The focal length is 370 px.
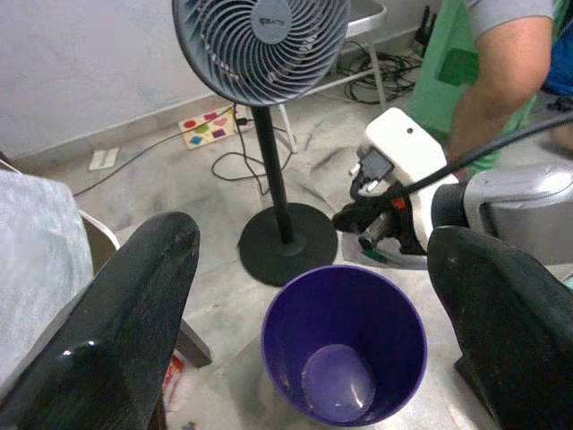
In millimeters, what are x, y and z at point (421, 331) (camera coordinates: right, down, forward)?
(214, 192, 601)

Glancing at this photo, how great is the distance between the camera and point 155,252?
0.240 feet

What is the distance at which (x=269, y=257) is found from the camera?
3.332ft

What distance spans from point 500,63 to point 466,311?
2.786 ft

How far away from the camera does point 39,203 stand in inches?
12.60

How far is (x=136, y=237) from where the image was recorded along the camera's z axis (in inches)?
3.10

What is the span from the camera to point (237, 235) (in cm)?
109.6

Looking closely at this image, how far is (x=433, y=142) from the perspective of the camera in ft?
0.788

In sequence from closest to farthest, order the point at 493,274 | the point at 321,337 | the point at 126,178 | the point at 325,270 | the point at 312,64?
1. the point at 493,274
2. the point at 312,64
3. the point at 325,270
4. the point at 321,337
5. the point at 126,178

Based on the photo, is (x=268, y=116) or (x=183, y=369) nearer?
(x=268, y=116)

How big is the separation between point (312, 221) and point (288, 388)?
0.514 m

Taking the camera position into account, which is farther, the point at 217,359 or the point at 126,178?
the point at 126,178

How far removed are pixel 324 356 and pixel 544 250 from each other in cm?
70.7

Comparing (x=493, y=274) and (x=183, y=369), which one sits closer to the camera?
(x=493, y=274)

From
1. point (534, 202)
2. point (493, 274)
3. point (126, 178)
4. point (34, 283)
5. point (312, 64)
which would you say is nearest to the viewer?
point (493, 274)

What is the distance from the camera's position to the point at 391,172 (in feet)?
0.801

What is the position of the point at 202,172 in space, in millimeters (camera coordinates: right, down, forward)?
(-311, -149, 1277)

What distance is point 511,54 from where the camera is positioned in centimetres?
74.0

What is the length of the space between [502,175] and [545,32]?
2.329 feet

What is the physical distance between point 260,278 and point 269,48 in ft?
2.011

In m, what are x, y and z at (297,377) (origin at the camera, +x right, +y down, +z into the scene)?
(0.014, 0.360, 0.804)

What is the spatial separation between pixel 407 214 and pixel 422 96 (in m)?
1.048

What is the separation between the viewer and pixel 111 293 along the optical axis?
0.062 metres
